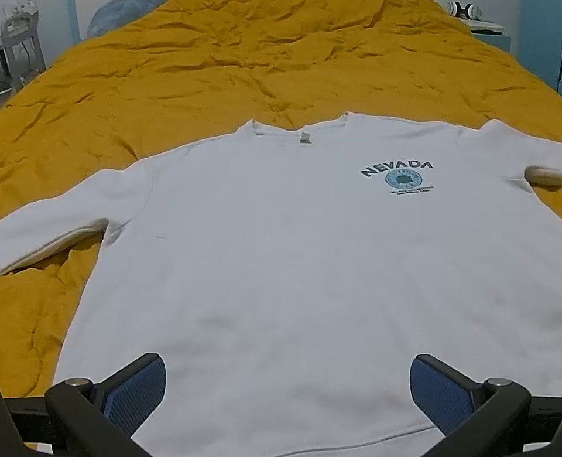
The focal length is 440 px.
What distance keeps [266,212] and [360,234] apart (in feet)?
0.376

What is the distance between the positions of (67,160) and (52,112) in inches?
15.10

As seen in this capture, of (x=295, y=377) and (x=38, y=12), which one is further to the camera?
(x=38, y=12)

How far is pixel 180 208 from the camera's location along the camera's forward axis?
0.523 meters

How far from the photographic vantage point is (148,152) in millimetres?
682

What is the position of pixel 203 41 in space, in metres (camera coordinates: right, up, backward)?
(-0.259, 0.627, -1.349)

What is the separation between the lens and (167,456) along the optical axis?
0.249 metres

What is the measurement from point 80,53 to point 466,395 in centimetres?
148.9

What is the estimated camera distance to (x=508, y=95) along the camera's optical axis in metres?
0.789

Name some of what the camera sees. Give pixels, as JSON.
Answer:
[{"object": "mustard-yellow quilted bedspread", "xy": [261, 58]}]

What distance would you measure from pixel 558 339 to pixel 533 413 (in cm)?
26.2

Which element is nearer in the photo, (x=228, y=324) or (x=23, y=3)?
(x=228, y=324)

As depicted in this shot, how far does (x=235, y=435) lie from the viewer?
25.7cm

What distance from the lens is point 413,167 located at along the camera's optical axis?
0.557 meters

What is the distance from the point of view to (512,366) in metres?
0.277

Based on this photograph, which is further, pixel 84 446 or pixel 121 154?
pixel 121 154

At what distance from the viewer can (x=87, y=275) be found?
416 millimetres

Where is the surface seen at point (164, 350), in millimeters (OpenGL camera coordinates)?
(-90, -93, -317)
